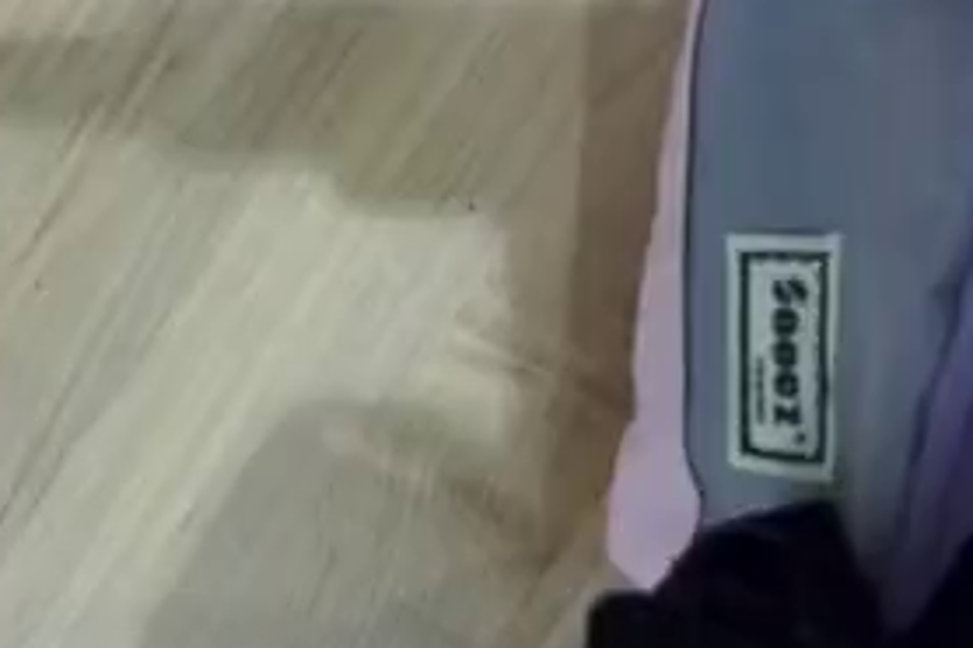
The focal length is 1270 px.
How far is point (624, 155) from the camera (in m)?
0.25
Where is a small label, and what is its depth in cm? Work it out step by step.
Pixel: (782, 264)
Edges: (784, 236), (784, 474)
Size in the image = 474 − 236 = 238 px
Actual size ≈ 3.5 cm
Depth = focal length × actual size ÷ size in the image = 1270 × 3.5 ÷ 238 = 18.7 cm
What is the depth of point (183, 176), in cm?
24.5
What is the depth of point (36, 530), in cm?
25.4
